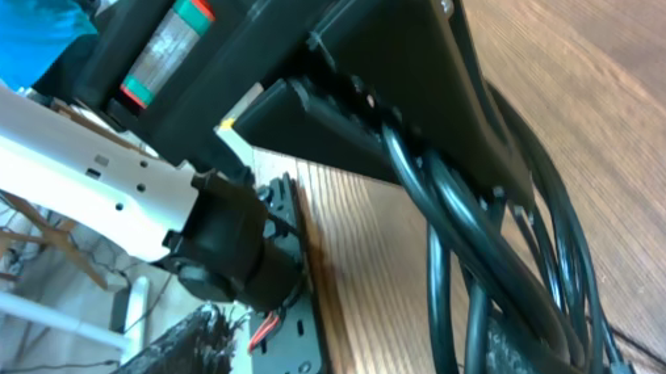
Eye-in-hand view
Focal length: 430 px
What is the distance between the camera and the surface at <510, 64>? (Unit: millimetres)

471 millimetres.

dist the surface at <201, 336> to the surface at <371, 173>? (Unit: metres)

0.049 metres.

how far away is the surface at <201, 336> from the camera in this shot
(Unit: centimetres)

7.8 centimetres.

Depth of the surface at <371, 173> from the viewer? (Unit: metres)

0.100 metres.

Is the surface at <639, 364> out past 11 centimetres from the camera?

Yes.

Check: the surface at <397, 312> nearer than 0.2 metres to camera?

No.

